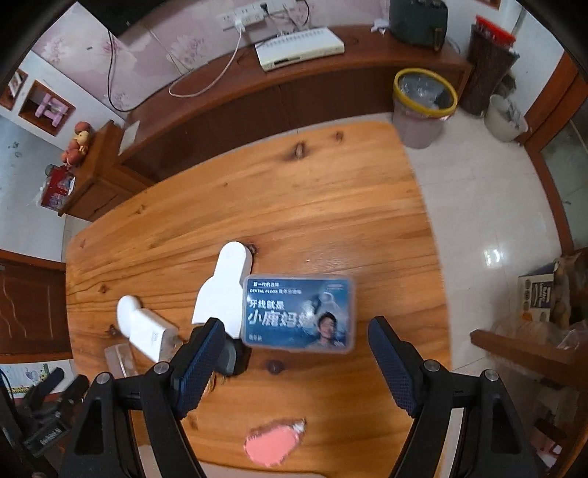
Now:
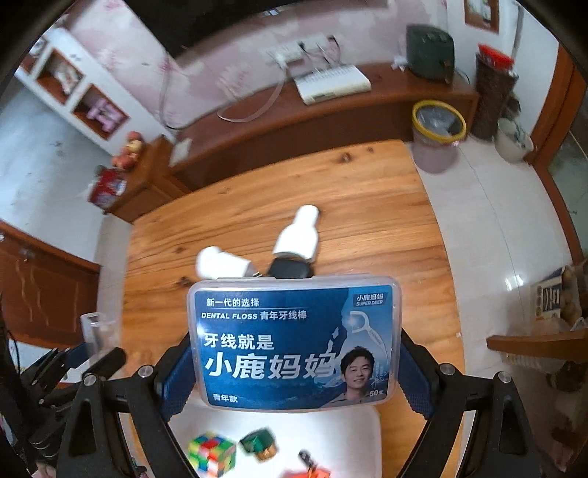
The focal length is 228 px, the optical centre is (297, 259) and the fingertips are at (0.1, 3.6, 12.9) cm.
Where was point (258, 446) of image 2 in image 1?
out of view
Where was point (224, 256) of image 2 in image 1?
[139, 316]
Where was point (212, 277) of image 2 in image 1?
[132, 341]
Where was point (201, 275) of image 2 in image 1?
[123, 332]
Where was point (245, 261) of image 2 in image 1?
[161, 330]
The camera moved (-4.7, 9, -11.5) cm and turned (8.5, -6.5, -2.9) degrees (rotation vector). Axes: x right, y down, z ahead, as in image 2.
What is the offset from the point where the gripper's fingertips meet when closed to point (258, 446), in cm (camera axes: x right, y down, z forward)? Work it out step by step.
Same point in image 1: out of view, so can't triangulate
Depth ≈ 21.4 cm
Right of the camera ≈ -5.0 cm
Down from the camera ≈ 23.8 cm
Offset = (right, down, depth) − fingertips = (-5.0, 23.8, 21.4) − (0.1, 3.6, 12.9) = (-5.1, 20.2, 8.5) cm
Would closing now pinch that exact spot? no
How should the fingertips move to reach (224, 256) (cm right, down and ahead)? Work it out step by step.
Same point in image 1: (139, 316)
Lens distortion: too large to triangulate
Depth ≈ 32.4 cm
Right of the camera ≈ -10.8 cm
Down from the camera ≈ -0.5 cm
Offset = (right, down, depth) − fingertips = (-10.8, -0.5, 32.4) − (0.1, 3.6, 12.9) = (-10.9, -4.1, 19.5) cm
Would closing now pinch that exact spot? no
